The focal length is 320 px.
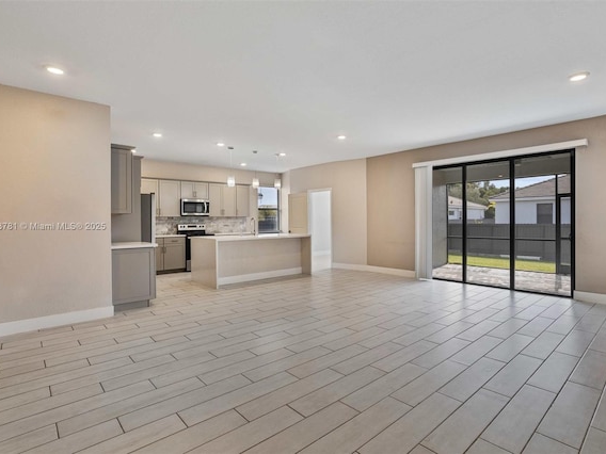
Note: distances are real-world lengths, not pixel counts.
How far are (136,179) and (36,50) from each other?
2.45 m

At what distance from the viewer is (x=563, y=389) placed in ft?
7.81

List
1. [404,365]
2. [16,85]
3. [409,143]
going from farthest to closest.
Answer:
[409,143] → [16,85] → [404,365]

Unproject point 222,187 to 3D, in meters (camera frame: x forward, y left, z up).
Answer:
(9.19, 2.30, 1.15)

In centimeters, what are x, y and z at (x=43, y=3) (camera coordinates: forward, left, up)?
(232, 185, 160)

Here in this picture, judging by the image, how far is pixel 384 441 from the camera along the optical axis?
6.00 ft

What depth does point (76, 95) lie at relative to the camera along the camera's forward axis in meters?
3.98

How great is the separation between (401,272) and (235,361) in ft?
17.1

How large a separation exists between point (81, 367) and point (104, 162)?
2.66 meters

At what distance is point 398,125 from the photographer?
5.20 meters

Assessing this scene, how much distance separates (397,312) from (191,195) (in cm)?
637

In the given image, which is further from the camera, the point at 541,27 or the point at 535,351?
the point at 535,351

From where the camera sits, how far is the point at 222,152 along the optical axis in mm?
7410

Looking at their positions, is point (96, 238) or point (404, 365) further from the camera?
point (96, 238)

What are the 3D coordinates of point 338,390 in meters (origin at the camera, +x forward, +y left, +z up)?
(2.39, -0.27, -1.23)

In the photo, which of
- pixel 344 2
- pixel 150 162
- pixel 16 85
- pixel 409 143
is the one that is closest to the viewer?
pixel 344 2

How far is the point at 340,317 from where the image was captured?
4208mm

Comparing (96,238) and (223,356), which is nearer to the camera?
(223,356)

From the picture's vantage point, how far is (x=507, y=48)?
286cm

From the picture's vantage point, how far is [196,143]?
6475 mm

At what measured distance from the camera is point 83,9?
2.37 meters

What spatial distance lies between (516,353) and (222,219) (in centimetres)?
801

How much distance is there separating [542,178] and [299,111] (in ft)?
14.4
